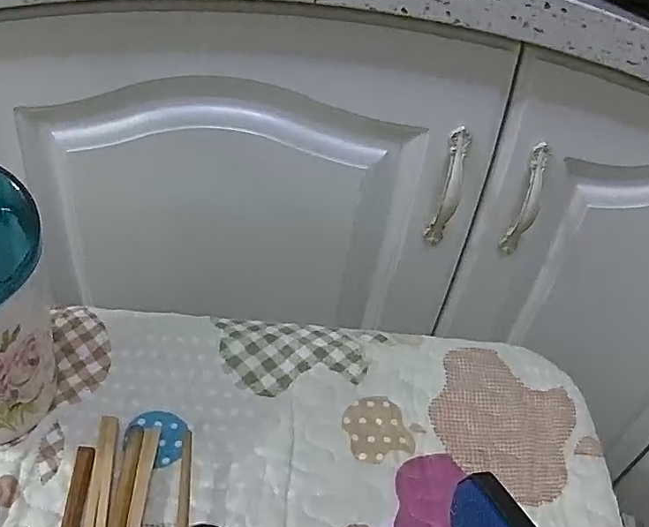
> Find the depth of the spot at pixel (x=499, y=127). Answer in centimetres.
40.3 cm
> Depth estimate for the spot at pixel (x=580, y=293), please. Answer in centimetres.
51.0 cm
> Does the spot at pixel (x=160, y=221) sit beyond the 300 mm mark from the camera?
yes
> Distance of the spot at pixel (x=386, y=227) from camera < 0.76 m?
yes
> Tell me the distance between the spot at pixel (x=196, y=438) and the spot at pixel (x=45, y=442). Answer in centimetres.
9.4 cm
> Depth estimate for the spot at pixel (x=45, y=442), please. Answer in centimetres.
28.3 cm
